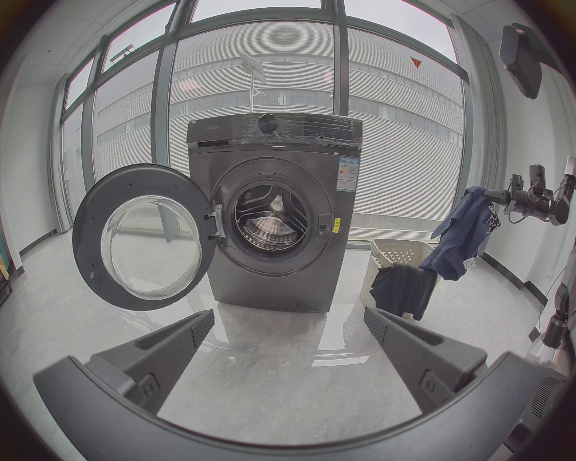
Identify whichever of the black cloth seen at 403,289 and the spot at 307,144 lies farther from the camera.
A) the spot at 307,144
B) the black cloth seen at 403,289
B
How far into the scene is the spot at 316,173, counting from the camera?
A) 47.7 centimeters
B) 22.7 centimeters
A
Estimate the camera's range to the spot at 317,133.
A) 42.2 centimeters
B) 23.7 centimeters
A
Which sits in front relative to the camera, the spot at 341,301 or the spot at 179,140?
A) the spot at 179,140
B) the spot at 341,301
B
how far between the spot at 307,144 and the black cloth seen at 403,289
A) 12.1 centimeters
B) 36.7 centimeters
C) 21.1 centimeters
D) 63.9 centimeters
D
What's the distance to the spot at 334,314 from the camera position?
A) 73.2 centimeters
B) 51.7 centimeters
A
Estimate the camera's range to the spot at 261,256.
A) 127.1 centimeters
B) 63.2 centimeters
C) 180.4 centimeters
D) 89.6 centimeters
B
